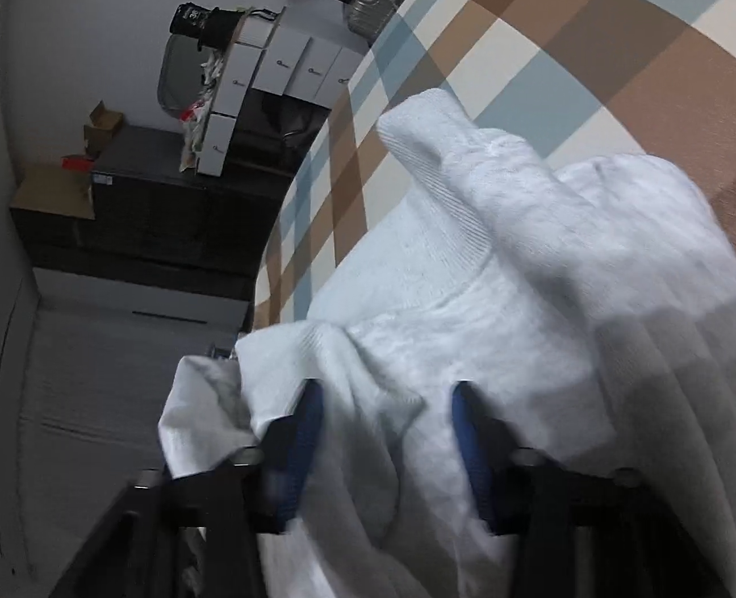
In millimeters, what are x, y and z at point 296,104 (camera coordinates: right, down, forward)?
(-364, -959, 1529)

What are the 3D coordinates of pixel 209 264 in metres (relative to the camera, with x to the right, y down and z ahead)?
(-1.092, -0.237, 2.245)

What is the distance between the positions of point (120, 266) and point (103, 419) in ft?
4.37

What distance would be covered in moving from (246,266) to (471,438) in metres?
2.42

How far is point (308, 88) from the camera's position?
1369 mm

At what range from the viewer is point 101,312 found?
7.880 ft

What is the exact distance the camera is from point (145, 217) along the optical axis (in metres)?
1.78

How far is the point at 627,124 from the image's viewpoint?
9.3 centimetres

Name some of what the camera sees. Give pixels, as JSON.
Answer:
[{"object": "ribbed band", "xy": [453, 200]}]

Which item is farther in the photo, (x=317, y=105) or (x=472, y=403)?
(x=317, y=105)

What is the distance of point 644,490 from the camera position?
0.168 ft

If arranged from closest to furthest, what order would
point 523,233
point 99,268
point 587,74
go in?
point 523,233, point 587,74, point 99,268

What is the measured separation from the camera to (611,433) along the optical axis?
7.9 cm

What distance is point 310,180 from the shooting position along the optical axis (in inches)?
16.81

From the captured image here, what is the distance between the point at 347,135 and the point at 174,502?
35.7cm

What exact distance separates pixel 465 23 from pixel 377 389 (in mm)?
250

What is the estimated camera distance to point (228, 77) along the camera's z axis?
1.23 meters

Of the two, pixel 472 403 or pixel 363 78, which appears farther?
pixel 363 78
